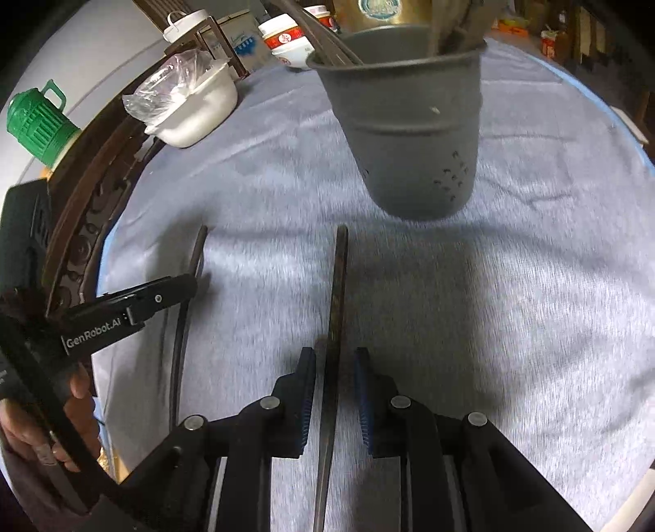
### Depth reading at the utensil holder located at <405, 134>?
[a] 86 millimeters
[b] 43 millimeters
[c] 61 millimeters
a

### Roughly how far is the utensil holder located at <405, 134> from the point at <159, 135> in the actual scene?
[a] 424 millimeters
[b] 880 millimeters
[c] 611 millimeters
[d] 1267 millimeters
a

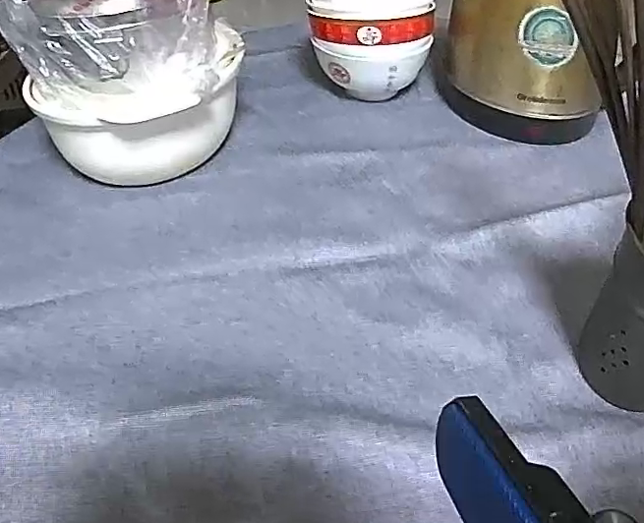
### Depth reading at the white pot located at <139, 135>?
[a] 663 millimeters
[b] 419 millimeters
b

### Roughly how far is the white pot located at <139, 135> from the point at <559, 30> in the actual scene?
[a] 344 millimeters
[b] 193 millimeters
a

